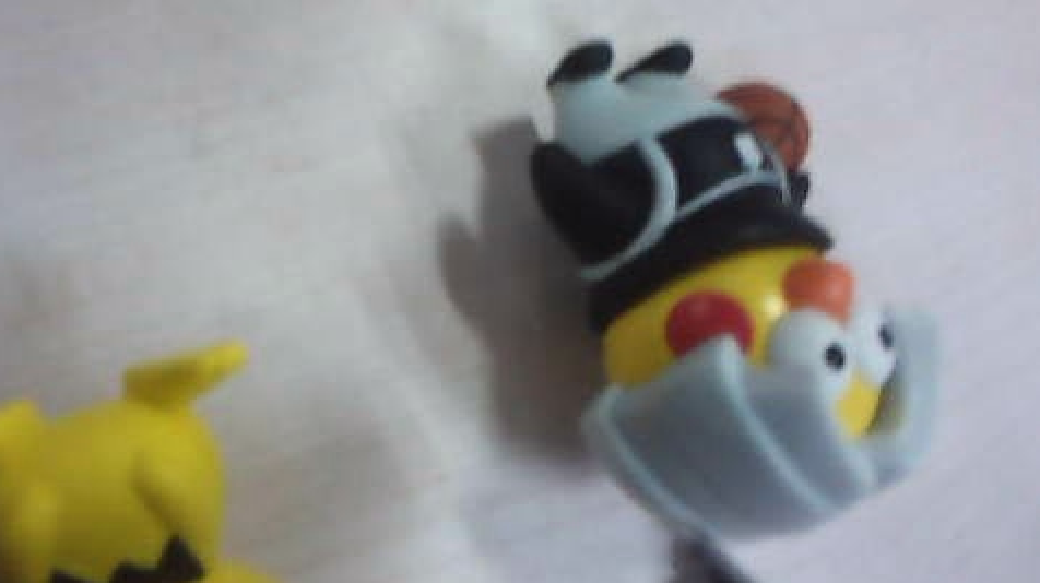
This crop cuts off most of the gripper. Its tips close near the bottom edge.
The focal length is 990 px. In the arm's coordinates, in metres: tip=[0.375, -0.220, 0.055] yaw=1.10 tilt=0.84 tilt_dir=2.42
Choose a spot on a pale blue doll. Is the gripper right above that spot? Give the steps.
Pale blue doll: at (722, 306)
Going straight down, the gripper lands at: (293, 572)
Gap right in the image ≈ 0.042 m
Gap up in the image ≈ 0.027 m
Image right, in the arm's axes = (cos(yaw), sin(yaw)) = (cos(1.10), sin(1.10)) = (0.454, 0.891)
Image up, in the arm's axes = (-sin(yaw), cos(yaw)) = (-0.891, 0.454)
Move = gap right × image right + gap up × image up = 0.042 × (0.454, 0.891) + 0.027 × (-0.891, 0.454) = (-0.005, 0.050) m
Target = tip + move = (0.375, -0.220) + (-0.005, 0.050) = (0.370, -0.170) m
Distance to move = √((-0.005)² + 0.050²) = 0.050 m
Lined up (within 0.02 m)? 0.050 ≥ 0.02, so no
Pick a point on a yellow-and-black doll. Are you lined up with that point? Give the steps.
Yellow-and-black doll: at (121, 553)
Going straight down, the gripper lands at: (293, 572)
Gap right in the image ≈ -0.017 m
Gap up in the image ≈ 0.002 m
Image right, in the arm's axes = (cos(yaw), sin(yaw)) = (cos(1.10), sin(1.10)) = (0.454, 0.891)
Image up, in the arm's axes = (-sin(yaw), cos(yaw)) = (-0.891, 0.454)
Move = gap right × image right + gap up × image up = -0.017 × (0.454, 0.891) + 0.002 × (-0.891, 0.454) = (-0.010, -0.014) m
Target = tip + move = (0.375, -0.220) + (-0.010, -0.014) = (0.365, -0.234) m
Distance to move = √((-0.010)² + (-0.014)²) = 0.017 m
Lined up (within 0.02 m)? 0.017 < 0.02, so yes
